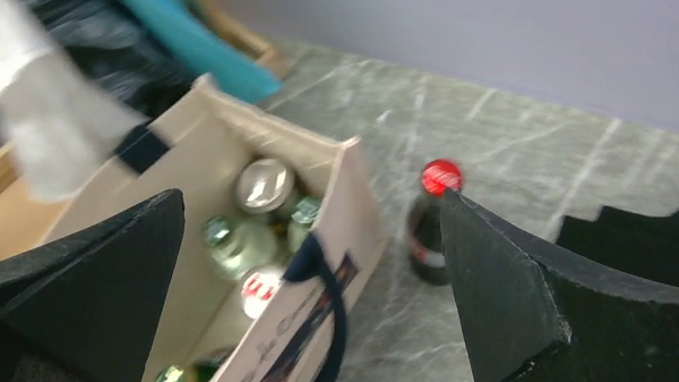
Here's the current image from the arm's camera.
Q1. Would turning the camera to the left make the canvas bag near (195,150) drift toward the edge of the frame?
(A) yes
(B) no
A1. B

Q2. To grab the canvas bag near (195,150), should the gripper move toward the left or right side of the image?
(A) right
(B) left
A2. B

